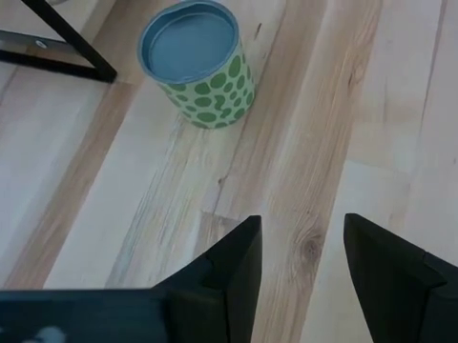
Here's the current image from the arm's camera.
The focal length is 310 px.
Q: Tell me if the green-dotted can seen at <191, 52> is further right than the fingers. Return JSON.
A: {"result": false}
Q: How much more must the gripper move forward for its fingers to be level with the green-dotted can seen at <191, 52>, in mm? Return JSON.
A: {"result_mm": 111}
